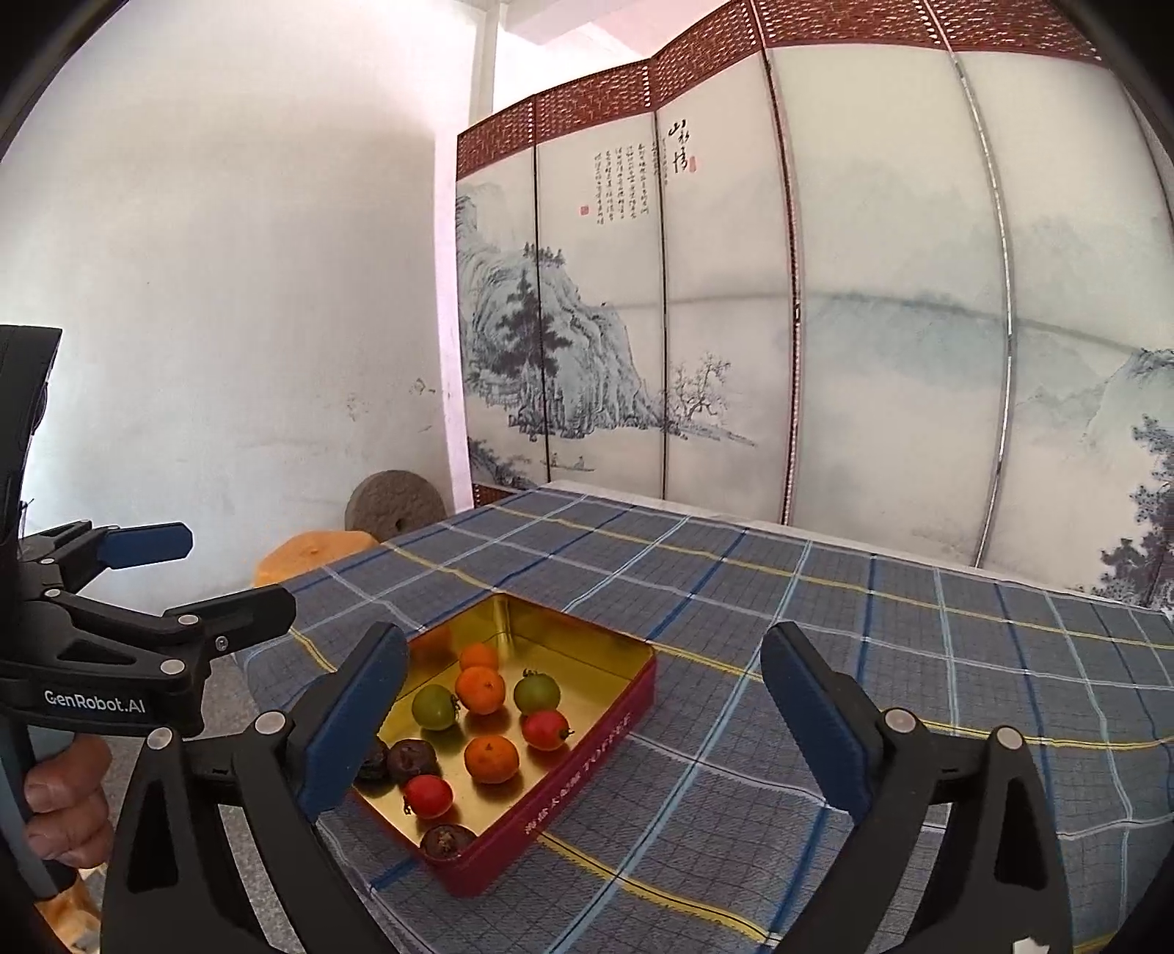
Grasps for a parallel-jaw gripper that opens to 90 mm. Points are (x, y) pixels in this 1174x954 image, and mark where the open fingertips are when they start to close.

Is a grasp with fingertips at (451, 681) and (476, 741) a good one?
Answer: Yes

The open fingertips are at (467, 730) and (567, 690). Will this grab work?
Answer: No

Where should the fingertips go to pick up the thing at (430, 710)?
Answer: [[407, 716], [516, 702]]

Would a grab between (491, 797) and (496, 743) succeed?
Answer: Yes

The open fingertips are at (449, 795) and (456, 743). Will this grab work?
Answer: No

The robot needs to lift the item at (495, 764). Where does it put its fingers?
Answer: [[486, 732], [502, 811]]

